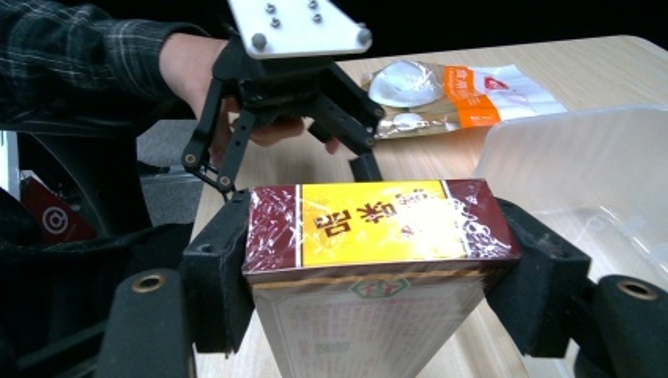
How much distance separates the camera from pixel (651, 118)? (Unit: meters) Roughly is fine. -> 0.23
Tell me if pixel (284, 199) is nearer to the camera than 0.036 m. Reply YES or NO. -> NO
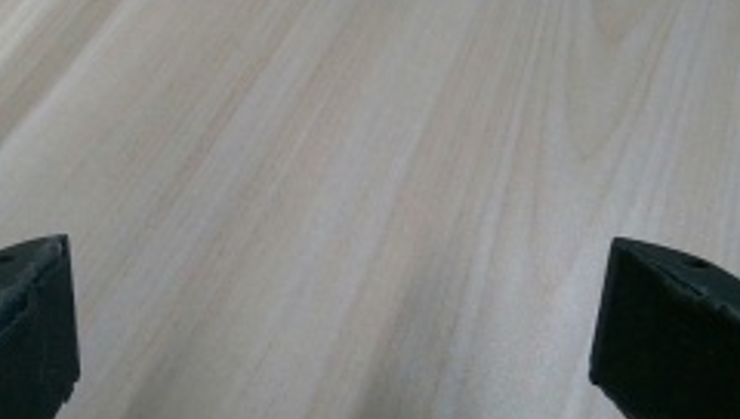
How much distance separates the camera from pixel (189, 352)? (Unit: meters) Roughly is fine. -> 0.12
Tell me if pixel (460, 130) is nearer to the camera than 0.09 m. Reply YES or NO. -> NO
